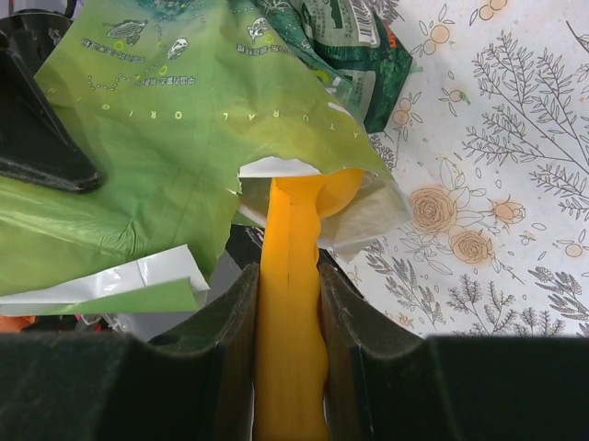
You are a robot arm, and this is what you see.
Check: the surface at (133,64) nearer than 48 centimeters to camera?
Yes.
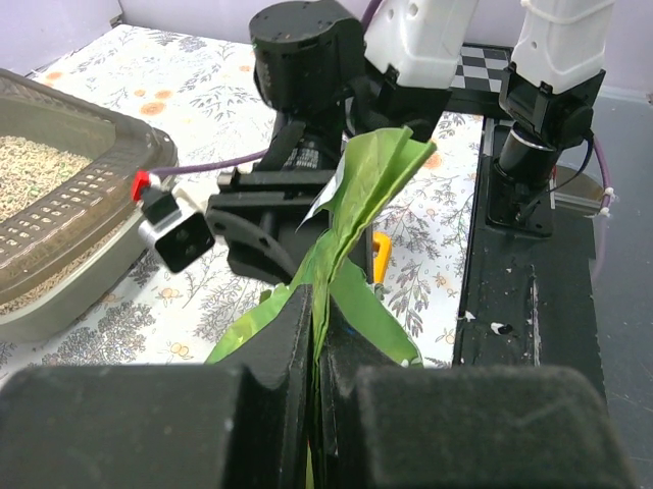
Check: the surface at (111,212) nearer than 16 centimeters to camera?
No.
